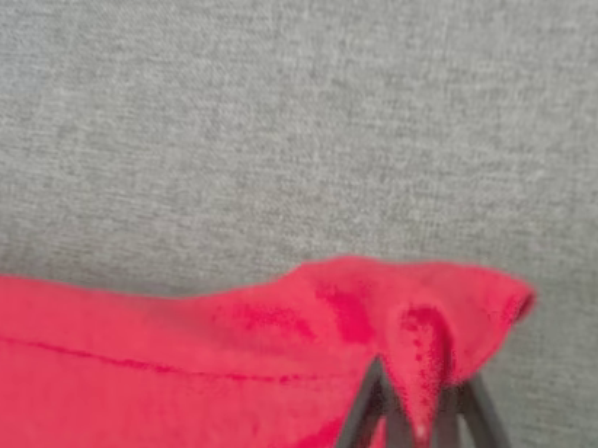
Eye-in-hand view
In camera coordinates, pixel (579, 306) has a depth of 13.6 centimeters.
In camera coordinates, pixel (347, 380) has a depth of 13.7 centimeters.
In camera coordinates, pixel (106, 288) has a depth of 17.1 centimeters.
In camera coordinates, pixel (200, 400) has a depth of 14.9 centimeters.
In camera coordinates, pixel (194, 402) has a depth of 14.9 centimeters.
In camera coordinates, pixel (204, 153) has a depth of 17.2 centimeters.
